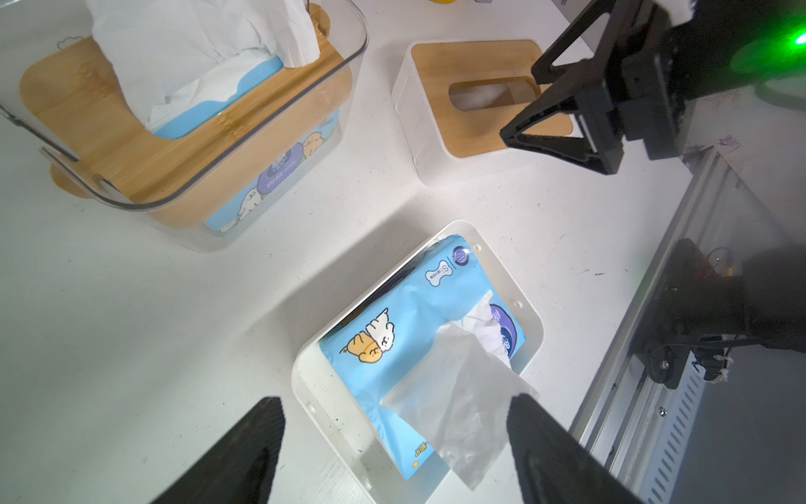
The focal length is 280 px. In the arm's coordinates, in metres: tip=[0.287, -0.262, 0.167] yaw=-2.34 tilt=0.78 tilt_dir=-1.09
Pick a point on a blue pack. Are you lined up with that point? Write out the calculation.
Blue pack: at (379, 343)
Where the gripper would land if lowered vertically: (355, 371)
Offset right in the image: about 0.014 m
Offset up in the image: about 0.015 m
Image right, in the arm's axes = (cos(yaw), sin(yaw)) = (cos(-2.34), sin(-2.34)) = (-0.696, -0.718)
Image up, in the arm's axes = (-sin(yaw), cos(yaw)) = (0.718, -0.696)
Move = offset right * image right + offset up * image up = 0.014 * (-0.696, -0.718) + 0.015 * (0.718, -0.696) = (0.001, -0.020) m
Target = tip + move = (0.287, -0.262) + (0.001, -0.020) = (0.288, -0.282) m
Distance to move = sqrt(0.001^2 + (-0.020)^2) = 0.02002 m
Lined up (within 0.02 m)? 0.02002 >= 0.02, so no
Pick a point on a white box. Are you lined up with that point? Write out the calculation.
White box: at (323, 394)
Where the gripper would land if lowered vertically: (355, 371)
Offset right in the image: about -0.015 m
Offset up in the image: about -0.025 m
Image right, in the arm's axes = (cos(yaw), sin(yaw)) = (cos(-2.34), sin(-2.34)) = (-0.696, -0.718)
Image up, in the arm's axes = (-sin(yaw), cos(yaw)) = (0.718, -0.696)
Move = offset right * image right + offset up * image up = -0.015 * (-0.696, -0.718) + (-0.025) * (0.718, -0.696) = (-0.008, 0.028) m
Target = tip + move = (0.287, -0.262) + (-0.008, 0.028) = (0.279, -0.234) m
Distance to move = sqrt((-0.008)^2 + 0.028^2) = 0.029 m
Lined up (within 0.02 m)? 0.029 >= 0.02, so no
